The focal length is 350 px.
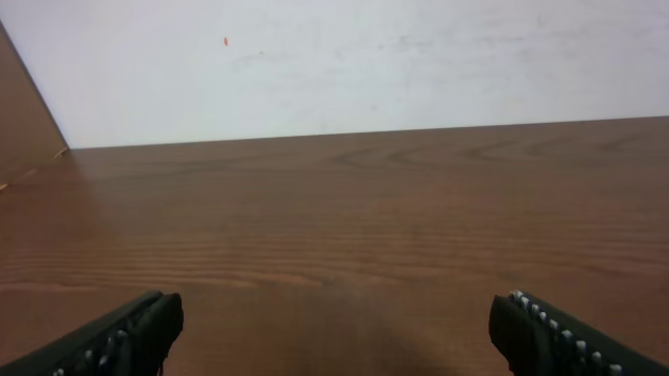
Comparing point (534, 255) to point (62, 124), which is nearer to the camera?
point (534, 255)

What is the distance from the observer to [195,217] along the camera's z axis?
431 millimetres

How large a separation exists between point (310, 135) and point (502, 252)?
0.377m

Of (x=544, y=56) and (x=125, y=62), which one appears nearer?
(x=544, y=56)

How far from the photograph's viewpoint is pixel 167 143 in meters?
0.636

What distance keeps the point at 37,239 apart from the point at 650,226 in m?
0.688

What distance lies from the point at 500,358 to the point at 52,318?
1.246 ft

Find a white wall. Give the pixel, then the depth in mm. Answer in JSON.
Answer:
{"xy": [346, 60], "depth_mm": 541}

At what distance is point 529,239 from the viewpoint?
34.8 centimetres

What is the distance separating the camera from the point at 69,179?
0.548 m

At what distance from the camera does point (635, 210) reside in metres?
0.372

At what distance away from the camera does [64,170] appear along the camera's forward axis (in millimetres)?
581

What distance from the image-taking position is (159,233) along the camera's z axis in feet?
1.343

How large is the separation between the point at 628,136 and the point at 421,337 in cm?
50.0

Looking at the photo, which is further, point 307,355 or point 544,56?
point 544,56

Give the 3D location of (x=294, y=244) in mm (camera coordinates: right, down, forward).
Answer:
(-43, 60, 374)

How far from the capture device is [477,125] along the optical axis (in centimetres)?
58.8

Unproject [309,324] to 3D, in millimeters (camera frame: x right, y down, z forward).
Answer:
(-21, 112, 286)
